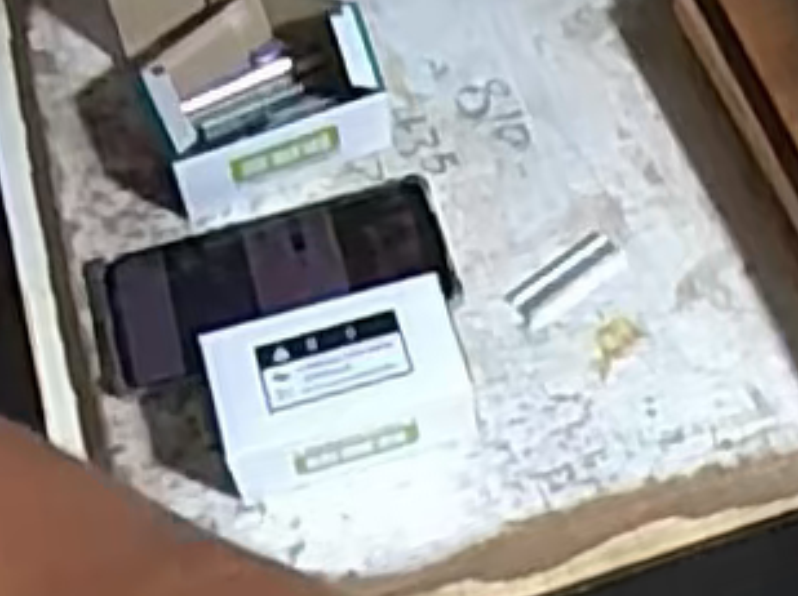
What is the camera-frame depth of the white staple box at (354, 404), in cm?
67.8
